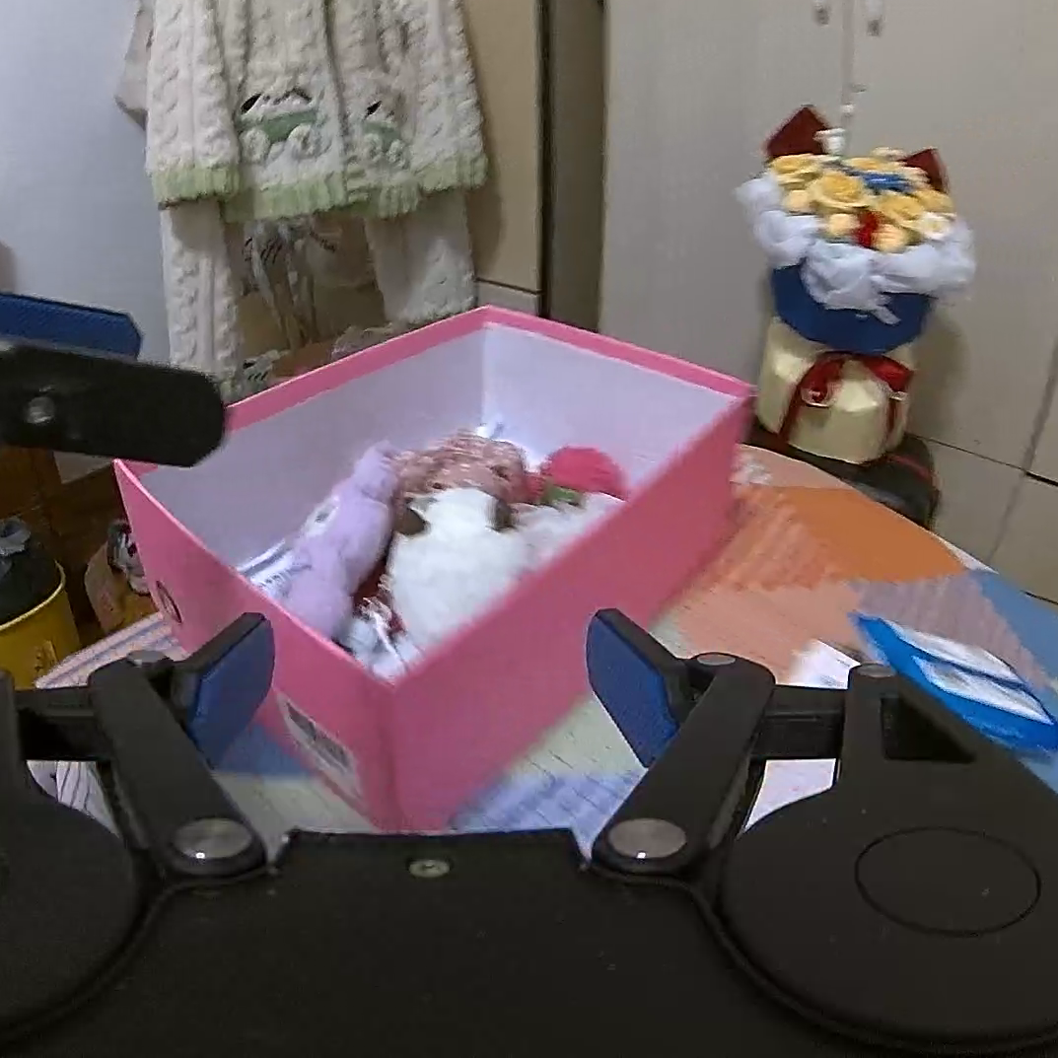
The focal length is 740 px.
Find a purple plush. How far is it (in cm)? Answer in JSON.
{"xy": [335, 552], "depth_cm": 36.5}
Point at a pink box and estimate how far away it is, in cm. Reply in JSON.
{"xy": [406, 748], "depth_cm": 23.8}
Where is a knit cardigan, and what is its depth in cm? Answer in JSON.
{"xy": [308, 67], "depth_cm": 93.9}
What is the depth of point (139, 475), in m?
0.348
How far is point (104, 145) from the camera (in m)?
1.343
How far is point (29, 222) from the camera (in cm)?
129.3
